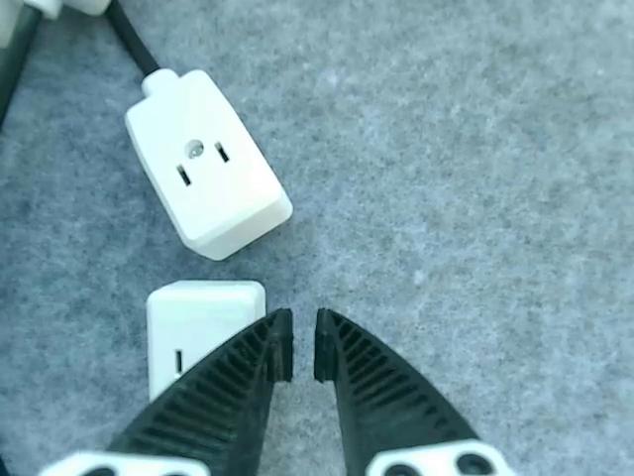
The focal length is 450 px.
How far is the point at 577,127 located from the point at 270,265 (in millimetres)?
111

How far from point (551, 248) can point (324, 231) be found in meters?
0.074

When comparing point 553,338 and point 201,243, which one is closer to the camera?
point 201,243

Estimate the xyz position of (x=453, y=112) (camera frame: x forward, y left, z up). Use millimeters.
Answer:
(149, -41, 42)

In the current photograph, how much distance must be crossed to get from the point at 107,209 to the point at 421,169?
0.343 ft

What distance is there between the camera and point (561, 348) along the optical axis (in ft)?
0.472

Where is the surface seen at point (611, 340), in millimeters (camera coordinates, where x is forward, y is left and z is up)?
(144, -91, -33)

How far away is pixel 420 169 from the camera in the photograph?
0.148 meters

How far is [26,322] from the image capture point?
146 millimetres

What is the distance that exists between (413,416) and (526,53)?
0.415 feet

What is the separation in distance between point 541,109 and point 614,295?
6.5cm

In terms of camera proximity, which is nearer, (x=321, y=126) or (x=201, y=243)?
(x=201, y=243)

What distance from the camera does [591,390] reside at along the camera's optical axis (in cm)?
14.3

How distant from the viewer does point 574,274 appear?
5.73 inches

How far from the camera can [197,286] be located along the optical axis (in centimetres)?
12.8

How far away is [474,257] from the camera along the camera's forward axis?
14.6 cm

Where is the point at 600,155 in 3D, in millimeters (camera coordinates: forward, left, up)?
(148, -89, 27)

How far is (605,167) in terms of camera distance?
14.8cm

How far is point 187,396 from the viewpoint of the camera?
0.285 ft

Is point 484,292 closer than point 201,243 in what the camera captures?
No

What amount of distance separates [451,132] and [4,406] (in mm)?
171
